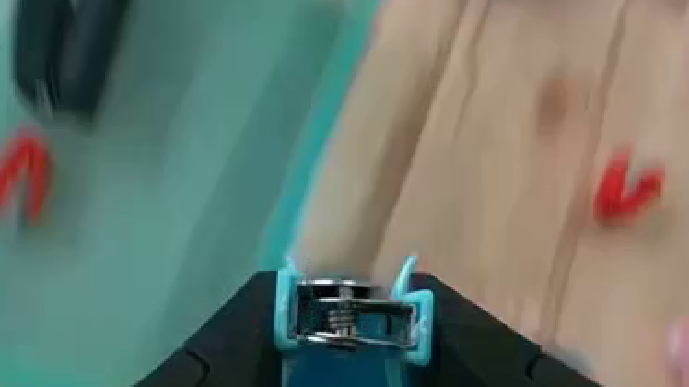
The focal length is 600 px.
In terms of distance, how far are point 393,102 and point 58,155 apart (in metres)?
0.177

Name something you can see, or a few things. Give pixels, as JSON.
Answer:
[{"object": "light-blue stapler remover", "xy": [349, 321]}]

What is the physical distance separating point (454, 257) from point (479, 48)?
12.6 cm

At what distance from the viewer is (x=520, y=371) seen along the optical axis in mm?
72

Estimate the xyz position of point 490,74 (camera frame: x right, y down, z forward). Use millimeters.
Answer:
(83, -68, 353)

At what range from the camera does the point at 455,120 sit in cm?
33.8

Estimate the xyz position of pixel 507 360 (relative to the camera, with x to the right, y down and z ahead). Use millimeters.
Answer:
(20, 20, 75)

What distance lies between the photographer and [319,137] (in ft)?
1.031

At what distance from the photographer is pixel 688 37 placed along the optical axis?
1.303 ft

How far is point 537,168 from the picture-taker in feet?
1.118

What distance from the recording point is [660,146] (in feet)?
1.197

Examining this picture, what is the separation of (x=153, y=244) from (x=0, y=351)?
0.266 feet

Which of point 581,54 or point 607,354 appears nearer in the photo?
point 607,354

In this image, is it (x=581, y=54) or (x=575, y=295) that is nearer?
(x=575, y=295)

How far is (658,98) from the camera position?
0.376 metres

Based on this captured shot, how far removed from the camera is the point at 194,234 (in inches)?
11.14

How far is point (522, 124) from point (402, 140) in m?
0.073

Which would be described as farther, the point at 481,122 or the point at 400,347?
the point at 481,122
